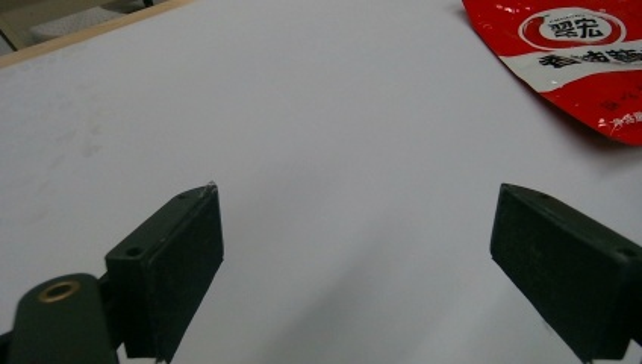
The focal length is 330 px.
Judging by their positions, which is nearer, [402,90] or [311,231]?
[311,231]

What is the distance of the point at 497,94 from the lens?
9.51 inches

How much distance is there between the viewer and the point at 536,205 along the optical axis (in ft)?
0.267

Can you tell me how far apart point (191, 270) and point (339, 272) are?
0.096 meters

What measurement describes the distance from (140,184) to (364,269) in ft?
0.491

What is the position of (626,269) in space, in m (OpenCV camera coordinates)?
(0.056, 0.016, 0.060)

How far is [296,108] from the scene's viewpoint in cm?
24.6

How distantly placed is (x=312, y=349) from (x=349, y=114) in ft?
0.514

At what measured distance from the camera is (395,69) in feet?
0.890

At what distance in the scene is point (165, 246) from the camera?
6.7cm

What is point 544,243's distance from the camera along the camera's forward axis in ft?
0.258

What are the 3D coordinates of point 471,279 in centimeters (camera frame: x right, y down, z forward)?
(7.1, 4.6, 15.5)

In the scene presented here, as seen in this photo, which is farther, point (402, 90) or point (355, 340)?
point (402, 90)

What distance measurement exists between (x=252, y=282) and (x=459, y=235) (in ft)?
0.355

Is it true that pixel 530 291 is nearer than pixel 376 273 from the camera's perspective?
Yes

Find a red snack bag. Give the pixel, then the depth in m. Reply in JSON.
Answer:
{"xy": [582, 61], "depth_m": 0.245}

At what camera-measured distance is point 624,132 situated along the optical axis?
0.188 m

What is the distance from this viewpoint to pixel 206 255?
86mm
